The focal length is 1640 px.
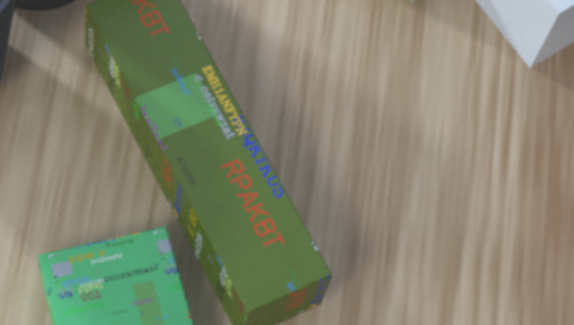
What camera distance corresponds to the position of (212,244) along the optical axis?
0.756 meters

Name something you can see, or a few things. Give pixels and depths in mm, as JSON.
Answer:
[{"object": "box", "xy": [205, 157], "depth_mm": 773}]

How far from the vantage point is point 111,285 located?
2.495ft

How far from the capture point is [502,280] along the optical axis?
31.85 inches

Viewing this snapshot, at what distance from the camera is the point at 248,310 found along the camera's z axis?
74.4cm

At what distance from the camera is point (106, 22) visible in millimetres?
797

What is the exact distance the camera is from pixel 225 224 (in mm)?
760
